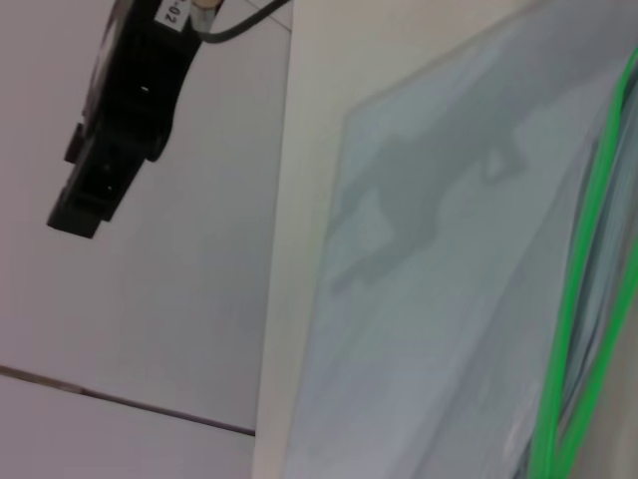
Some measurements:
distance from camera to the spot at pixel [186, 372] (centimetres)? 38.8cm
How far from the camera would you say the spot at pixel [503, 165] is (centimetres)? 27.9cm
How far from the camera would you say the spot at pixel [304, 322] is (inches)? 15.4in
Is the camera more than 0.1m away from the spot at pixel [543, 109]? Yes
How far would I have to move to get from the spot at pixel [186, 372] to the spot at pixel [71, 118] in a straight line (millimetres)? 182mm
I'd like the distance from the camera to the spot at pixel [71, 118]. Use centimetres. 40.1cm
